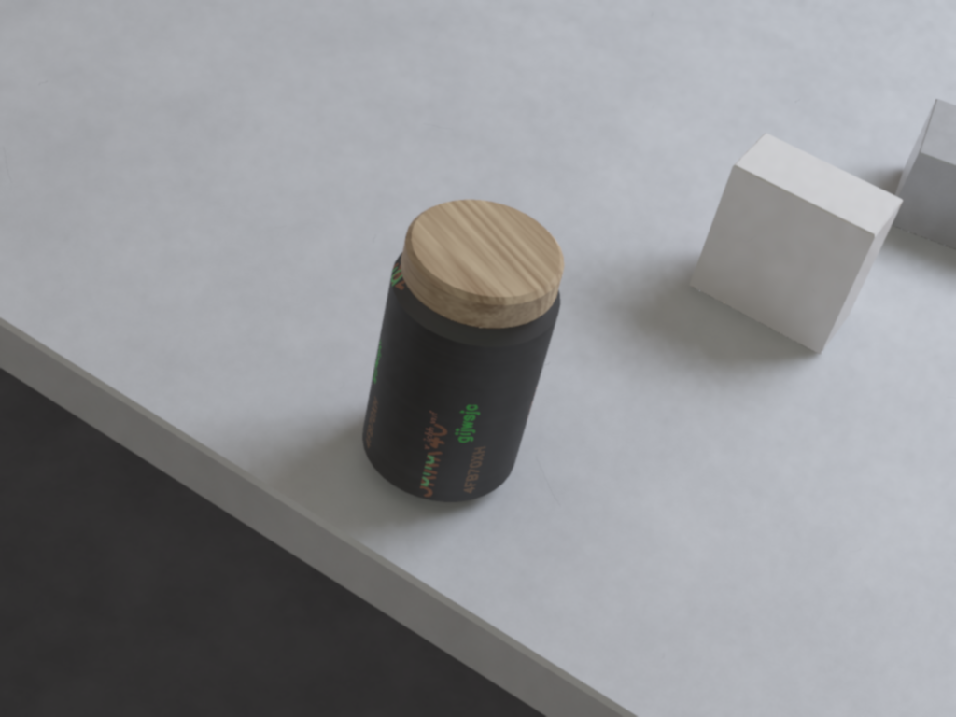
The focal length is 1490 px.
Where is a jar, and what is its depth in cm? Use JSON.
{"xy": [461, 349], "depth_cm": 53.7}
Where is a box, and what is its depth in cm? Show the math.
Pixel: (793, 241)
Opposite edges: (752, 319), (828, 163)
Size in pixels = sqrt((828 - 752)^2 + (319 - 163)^2) = 174 px
Actual size ≈ 8.2 cm
Depth = focal length * actual size / size in pixels = 1490 * 8.2 / 174 = 70.2 cm
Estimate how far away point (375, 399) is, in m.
0.58
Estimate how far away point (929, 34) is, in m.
0.97
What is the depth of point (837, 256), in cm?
67.8
